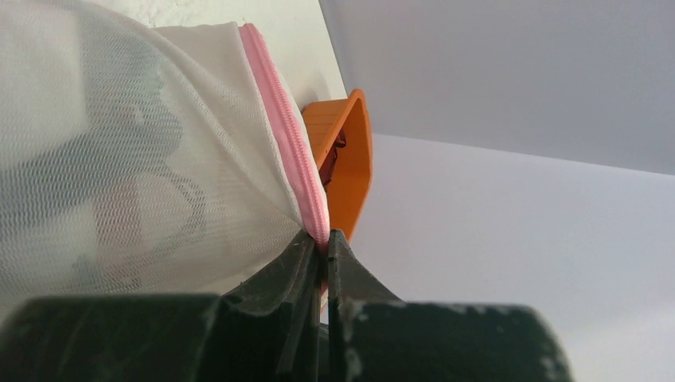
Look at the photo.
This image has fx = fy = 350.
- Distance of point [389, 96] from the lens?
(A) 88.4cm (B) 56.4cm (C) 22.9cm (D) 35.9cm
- A
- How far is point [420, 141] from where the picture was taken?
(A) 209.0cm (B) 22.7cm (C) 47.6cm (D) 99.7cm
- D
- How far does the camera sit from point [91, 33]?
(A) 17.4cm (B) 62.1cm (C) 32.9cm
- A
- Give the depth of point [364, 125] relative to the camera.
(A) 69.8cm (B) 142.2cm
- A
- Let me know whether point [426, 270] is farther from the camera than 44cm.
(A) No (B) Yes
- B
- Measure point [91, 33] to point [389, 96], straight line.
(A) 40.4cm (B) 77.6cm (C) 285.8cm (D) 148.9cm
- B
